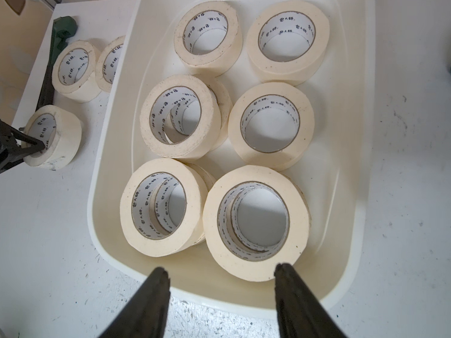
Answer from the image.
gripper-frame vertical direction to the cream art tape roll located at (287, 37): Up
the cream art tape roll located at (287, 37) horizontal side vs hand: Right
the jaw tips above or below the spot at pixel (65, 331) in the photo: Above
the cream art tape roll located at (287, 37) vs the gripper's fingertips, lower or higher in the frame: Higher
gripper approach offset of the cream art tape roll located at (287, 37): 13 inches
